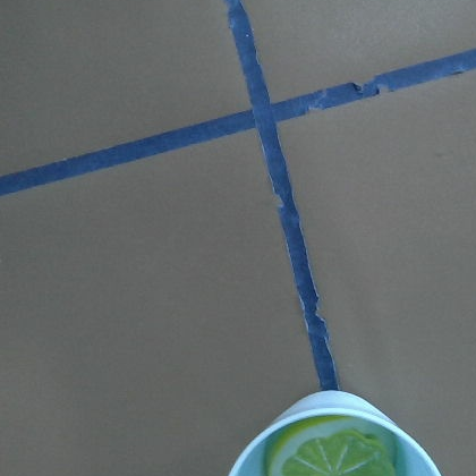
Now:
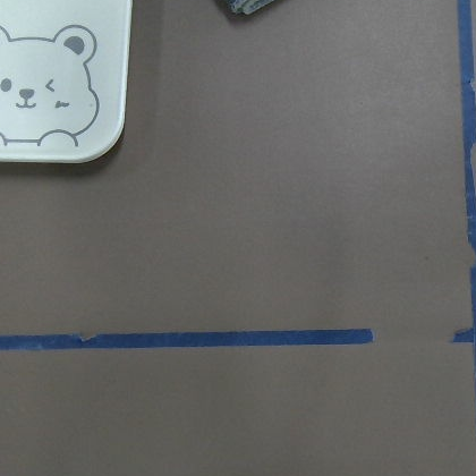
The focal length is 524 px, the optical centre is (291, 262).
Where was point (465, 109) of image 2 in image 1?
out of view
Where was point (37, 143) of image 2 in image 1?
out of view
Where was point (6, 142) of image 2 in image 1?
out of view
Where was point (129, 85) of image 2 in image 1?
out of view
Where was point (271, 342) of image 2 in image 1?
out of view
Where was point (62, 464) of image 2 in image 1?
out of view
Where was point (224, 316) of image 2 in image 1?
out of view
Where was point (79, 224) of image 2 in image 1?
out of view
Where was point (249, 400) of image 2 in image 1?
out of view
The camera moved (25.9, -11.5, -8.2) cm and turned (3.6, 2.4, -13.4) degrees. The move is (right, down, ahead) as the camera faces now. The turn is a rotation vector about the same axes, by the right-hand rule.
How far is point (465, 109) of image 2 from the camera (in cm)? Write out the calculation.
Match in image 1: out of view, so can't triangulate
Depth by eye: about 36.8 cm
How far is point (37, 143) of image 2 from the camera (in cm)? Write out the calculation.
Match in image 1: out of view, so can't triangulate
Depth by eye: about 36.4 cm
